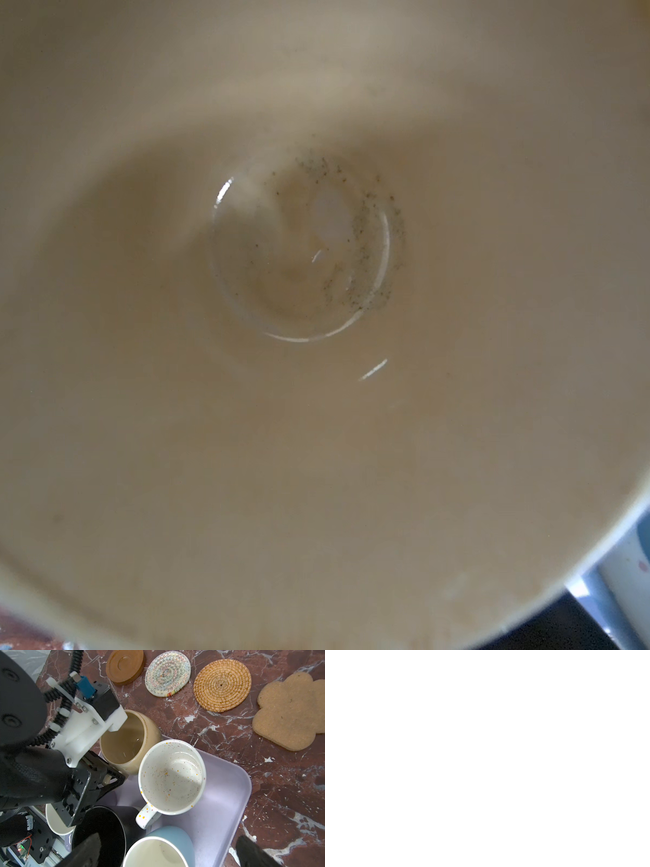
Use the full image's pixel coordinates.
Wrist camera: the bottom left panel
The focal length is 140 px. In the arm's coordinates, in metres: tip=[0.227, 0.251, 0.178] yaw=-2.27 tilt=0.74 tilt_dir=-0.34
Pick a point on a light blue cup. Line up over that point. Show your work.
Light blue cup: pixel (159, 859)
Going straight down, the gripper lands at: (192, 811)
Error right in the image ≈ -0.048 m
Error up in the image ≈ -0.061 m
Image right, in the arm's axes = (cos(yaw), sin(yaw)) = (cos(-2.27), sin(-2.27)) = (-0.644, -0.765)
Image up, in the arm's axes = (-sin(yaw), cos(yaw)) = (0.765, -0.644)
Move = error right × image right + error up × image up = -0.048 × (-0.644, -0.765) + (-0.061) × (0.765, -0.644) = (-0.016, 0.076) m
Target = tip + move = (0.227, 0.251) + (-0.016, 0.076) = (0.211, 0.327) m
Distance to move = √((-0.016)² + 0.076²) = 0.078 m
Lined up before the move (within 0.02 m)? 0.078 ≥ 0.02, so no
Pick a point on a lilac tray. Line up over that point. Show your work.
Lilac tray: pixel (219, 808)
Going straight down, the gripper lands at: (192, 811)
Error right in the image ≈ 0.046 m
Error up in the image ≈ 0.007 m
Image right, in the arm's axes = (cos(yaw), sin(yaw)) = (cos(-2.27), sin(-2.27)) = (-0.644, -0.765)
Image up, in the arm's axes = (-sin(yaw), cos(yaw)) = (0.765, -0.644)
Move = error right × image right + error up × image up = 0.046 × (-0.644, -0.765) + 0.007 × (0.765, -0.644) = (-0.024, -0.040) m
Target = tip + move = (0.227, 0.251) + (-0.024, -0.040) = (0.203, 0.211) m
Distance to move = √((-0.024)² + (-0.040)²) = 0.047 m
Lined up before the move (within 0.02 m)? 0.047 ≥ 0.02, so no
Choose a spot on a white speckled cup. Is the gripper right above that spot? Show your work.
White speckled cup: pixel (172, 776)
Going straight down, the gripper lands at: (192, 811)
Error right in the image ≈ -0.035 m
Error up in the image ≈ 0.061 m
Image right, in the arm's axes = (cos(yaw), sin(yaw)) = (cos(-2.27), sin(-2.27)) = (-0.644, -0.765)
Image up, in the arm's axes = (-sin(yaw), cos(yaw)) = (0.765, -0.644)
Move = error right × image right + error up × image up = -0.035 × (-0.644, -0.765) + 0.061 × (0.765, -0.644) = (0.069, -0.013) m
Target = tip + move = (0.227, 0.251) + (0.069, -0.013) = (0.296, 0.238) m
Distance to move = √(0.069² + (-0.013)²) = 0.070 m
Lined up (within 0.02 m)? 0.070 ≥ 0.02, so no
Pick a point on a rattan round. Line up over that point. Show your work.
Rattan round: pixel (222, 685)
Going straight down, the gripper lands at: (192, 811)
Error right in the image ≈ 0.069 m
Error up in the image ≈ 0.227 m
Image right, in the arm's axes = (cos(yaw), sin(yaw)) = (cos(-2.27), sin(-2.27)) = (-0.644, -0.765)
Image up, in the arm's axes = (-sin(yaw), cos(yaw)) = (0.765, -0.644)
Move = error right × image right + error up × image up = 0.069 × (-0.644, -0.765) + 0.227 × (0.765, -0.644) = (0.129, -0.199) m
Target = tip + move = (0.227, 0.251) + (0.129, -0.199) = (0.356, 0.052) m
Distance to move = √(0.129² + (-0.199)²) = 0.237 m
Lined up before the move (within 0.02 m)? 0.237 ≥ 0.02, so no
